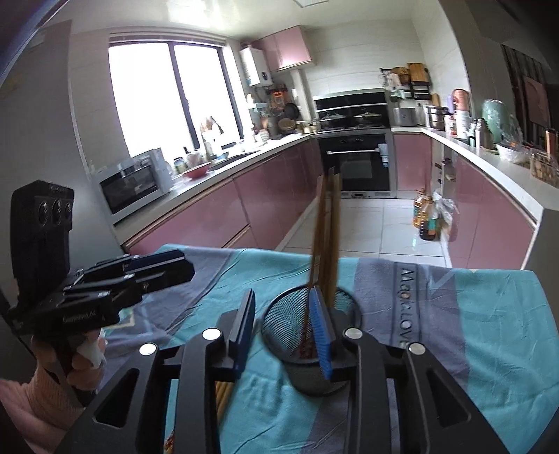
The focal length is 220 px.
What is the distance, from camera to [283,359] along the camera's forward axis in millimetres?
139

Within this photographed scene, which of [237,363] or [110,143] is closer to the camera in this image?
[237,363]

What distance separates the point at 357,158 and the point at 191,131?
5.400ft

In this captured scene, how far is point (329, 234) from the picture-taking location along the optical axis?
18.6 centimetres

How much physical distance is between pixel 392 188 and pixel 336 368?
2381mm

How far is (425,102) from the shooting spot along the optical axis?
64.95 inches

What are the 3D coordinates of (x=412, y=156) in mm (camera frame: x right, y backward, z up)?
(1324, -1734, 856)

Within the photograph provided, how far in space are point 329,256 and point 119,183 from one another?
0.964 metres

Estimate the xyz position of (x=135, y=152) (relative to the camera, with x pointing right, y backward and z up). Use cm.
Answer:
(-101.4, -115.4, 62.4)

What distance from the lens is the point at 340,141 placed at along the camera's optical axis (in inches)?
78.87

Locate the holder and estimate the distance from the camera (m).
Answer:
(276,314), 0.191 m

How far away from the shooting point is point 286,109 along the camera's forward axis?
92.98 inches

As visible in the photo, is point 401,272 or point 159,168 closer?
point 401,272

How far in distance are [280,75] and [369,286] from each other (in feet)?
9.571

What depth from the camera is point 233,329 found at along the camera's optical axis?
0.270 ft

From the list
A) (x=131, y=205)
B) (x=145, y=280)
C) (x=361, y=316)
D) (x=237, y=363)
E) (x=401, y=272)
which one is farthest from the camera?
(x=131, y=205)

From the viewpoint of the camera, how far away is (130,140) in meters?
1.094

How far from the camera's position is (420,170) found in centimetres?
177.8
